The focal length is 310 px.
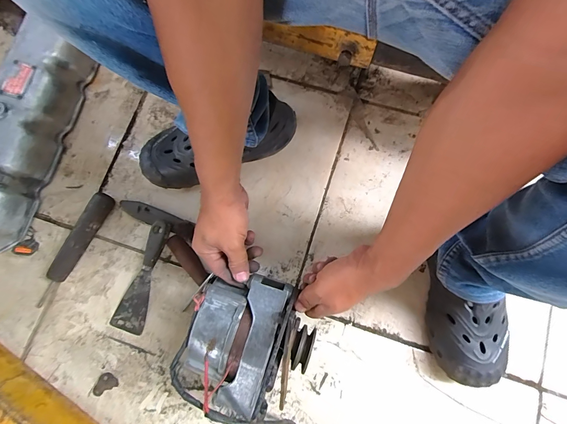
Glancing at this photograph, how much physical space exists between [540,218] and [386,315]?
282 mm

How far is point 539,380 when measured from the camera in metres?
0.47

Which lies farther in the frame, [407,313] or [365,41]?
[407,313]

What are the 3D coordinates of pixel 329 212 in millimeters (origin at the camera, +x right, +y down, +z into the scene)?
(83, 0, 549)

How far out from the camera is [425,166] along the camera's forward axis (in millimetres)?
249

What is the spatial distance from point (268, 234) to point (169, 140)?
0.24m

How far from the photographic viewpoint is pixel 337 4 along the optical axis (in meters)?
0.28

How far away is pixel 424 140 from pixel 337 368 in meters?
0.39

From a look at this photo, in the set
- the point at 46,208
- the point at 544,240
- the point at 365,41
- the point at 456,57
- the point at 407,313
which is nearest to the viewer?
the point at 456,57

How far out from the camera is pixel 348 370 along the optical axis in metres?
0.48

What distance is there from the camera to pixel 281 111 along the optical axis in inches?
20.54

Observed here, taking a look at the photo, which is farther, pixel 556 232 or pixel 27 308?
pixel 27 308

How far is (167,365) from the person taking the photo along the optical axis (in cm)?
49.1

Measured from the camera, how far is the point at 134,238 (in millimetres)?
551

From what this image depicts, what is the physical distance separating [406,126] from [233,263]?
1.366 ft

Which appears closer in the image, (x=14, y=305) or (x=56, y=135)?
(x=14, y=305)

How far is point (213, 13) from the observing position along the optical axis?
23.3cm

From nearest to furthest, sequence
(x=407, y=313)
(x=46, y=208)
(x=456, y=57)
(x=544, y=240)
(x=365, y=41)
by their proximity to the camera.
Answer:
1. (x=456, y=57)
2. (x=544, y=240)
3. (x=365, y=41)
4. (x=407, y=313)
5. (x=46, y=208)

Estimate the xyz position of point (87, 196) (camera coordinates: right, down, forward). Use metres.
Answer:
(-0.362, -0.029, 0.565)

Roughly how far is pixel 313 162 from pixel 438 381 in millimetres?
411

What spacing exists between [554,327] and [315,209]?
0.42 metres

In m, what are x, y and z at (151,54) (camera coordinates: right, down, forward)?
(-0.134, -0.161, 0.311)

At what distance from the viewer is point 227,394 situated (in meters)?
0.38
